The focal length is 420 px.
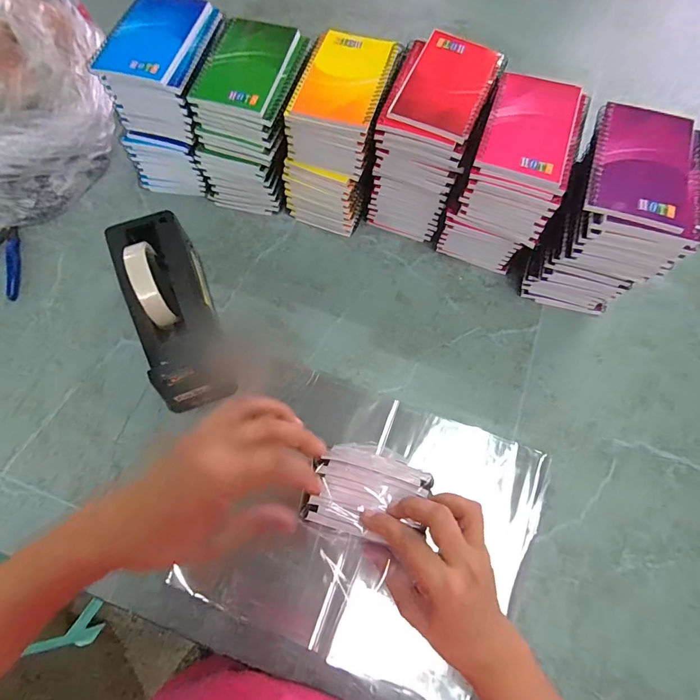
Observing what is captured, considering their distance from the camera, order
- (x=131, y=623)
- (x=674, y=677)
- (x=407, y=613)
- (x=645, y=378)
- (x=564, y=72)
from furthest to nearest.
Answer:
(x=131, y=623), (x=564, y=72), (x=645, y=378), (x=674, y=677), (x=407, y=613)

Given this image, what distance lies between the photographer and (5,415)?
474 mm

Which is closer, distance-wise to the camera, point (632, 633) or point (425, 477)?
point (425, 477)

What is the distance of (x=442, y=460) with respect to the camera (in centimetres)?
45.4

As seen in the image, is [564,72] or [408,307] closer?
[408,307]

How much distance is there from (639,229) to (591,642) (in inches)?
15.29

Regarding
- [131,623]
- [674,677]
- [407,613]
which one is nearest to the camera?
[407,613]

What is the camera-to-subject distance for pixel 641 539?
42.9cm

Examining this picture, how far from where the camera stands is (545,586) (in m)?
0.411

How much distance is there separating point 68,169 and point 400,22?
598 millimetres

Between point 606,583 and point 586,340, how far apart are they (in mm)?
263

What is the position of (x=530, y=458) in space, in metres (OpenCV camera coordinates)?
(0.192, 0.116, 0.444)

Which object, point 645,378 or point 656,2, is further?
point 656,2

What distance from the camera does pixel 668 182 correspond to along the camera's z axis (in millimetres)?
369

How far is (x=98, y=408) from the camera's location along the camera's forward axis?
47.8 cm

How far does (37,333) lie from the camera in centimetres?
51.3

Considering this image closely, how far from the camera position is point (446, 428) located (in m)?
0.465

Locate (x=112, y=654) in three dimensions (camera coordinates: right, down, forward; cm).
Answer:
(-64.4, 82.5, 113.0)

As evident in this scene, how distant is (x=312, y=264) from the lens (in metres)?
0.551

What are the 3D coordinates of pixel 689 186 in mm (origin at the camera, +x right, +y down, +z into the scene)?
(300, -145, 369)

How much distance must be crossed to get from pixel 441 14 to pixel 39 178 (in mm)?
706

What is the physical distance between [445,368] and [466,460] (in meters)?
0.107

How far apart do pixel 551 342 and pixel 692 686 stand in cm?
35.2
